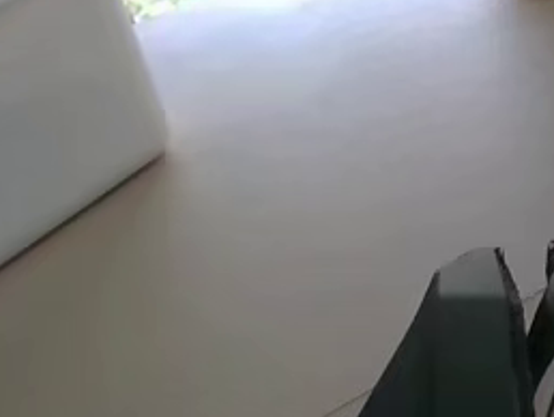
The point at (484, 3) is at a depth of 379 mm.
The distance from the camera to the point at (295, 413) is 218 mm.
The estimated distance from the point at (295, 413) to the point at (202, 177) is 151 mm.
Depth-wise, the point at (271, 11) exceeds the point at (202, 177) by 129 mm.
